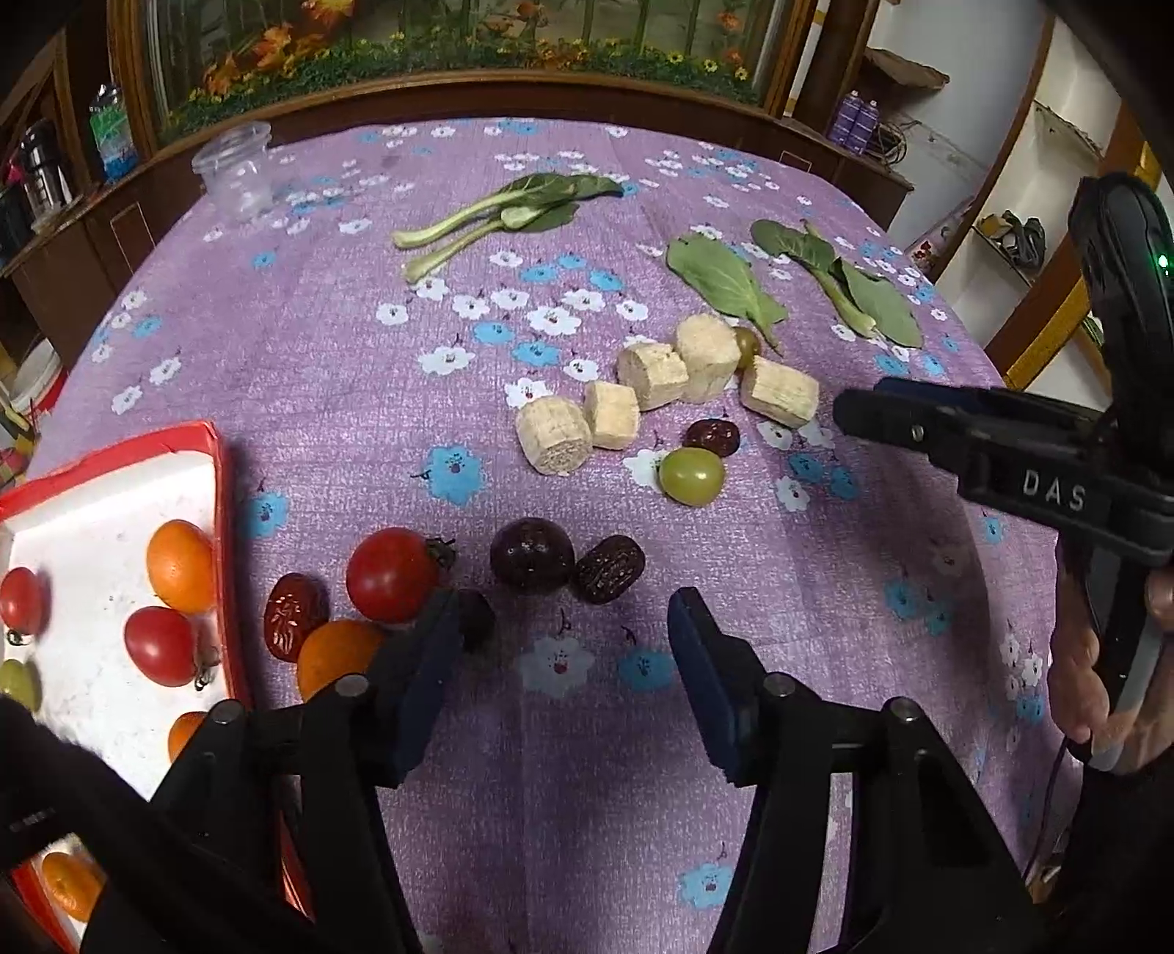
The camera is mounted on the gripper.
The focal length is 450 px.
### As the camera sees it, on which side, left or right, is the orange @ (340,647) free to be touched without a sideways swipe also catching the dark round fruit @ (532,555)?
Left

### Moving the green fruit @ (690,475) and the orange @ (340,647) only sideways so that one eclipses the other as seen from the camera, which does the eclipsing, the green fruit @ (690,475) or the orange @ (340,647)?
The orange

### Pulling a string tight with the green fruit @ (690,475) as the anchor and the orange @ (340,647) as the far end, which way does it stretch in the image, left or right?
Left

